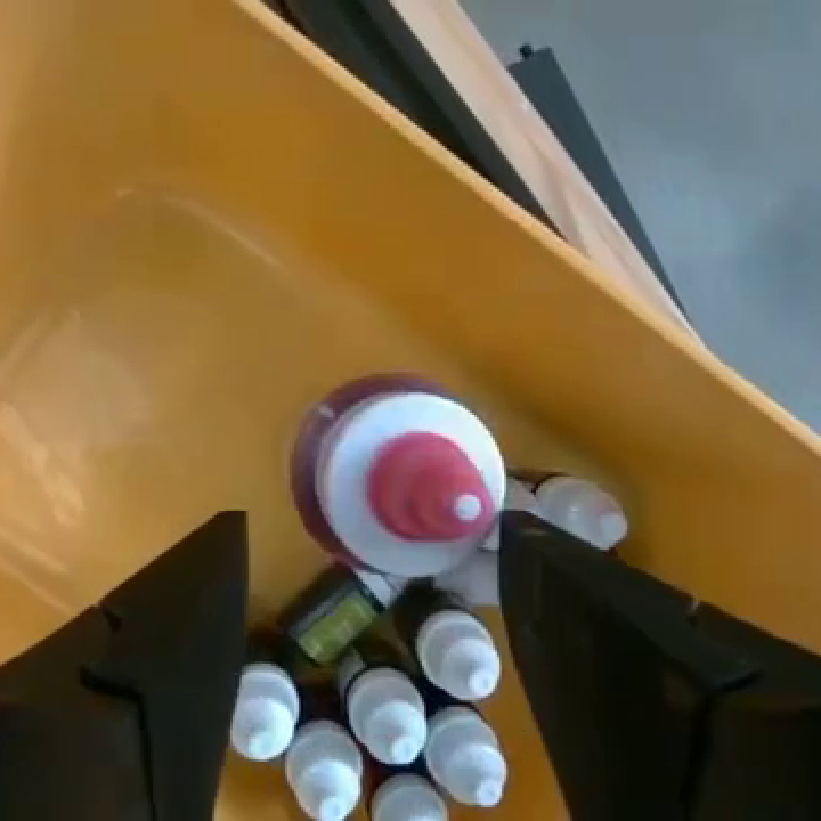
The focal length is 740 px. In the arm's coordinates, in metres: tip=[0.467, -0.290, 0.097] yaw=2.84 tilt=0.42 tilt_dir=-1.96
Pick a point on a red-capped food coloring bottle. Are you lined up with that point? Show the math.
Red-capped food coloring bottle: at (402, 482)
Going straight down, the gripper lands at: (381, 538)
Error right in the image ≈ 0.001 m
Error up in the image ≈ 0.009 m
Image right, in the arm's axes = (cos(yaw), sin(yaw)) = (cos(2.84), sin(2.84)) = (-0.955, 0.297)
Image up, in the arm's axes = (-sin(yaw), cos(yaw)) = (-0.297, -0.955)
Move = error right * image right + error up * image up = 0.001 * (-0.955, 0.297) + 0.009 * (-0.297, -0.955) = (-0.004, -0.008) m
Goal = tip + move = (0.467, -0.290) + (-0.004, -0.008) = (0.463, -0.298) m
Length of the move = sqrt((-0.004)^2 + (-0.008)^2) = 0.009 m
Lined up (within 0.02 m)? 0.009 < 0.02, so yes
